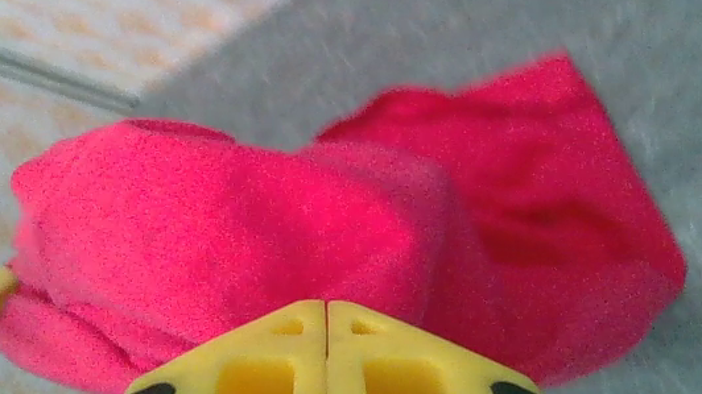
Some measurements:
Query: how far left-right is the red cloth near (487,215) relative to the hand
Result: 4.3 inches right
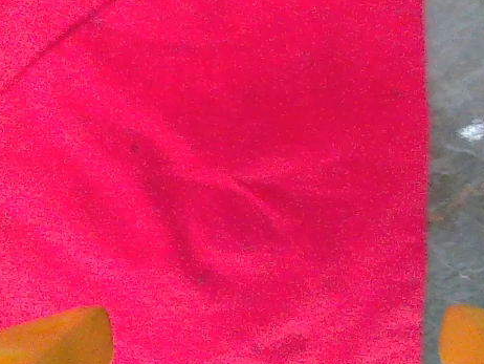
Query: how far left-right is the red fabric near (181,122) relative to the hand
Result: 1.0 inches left
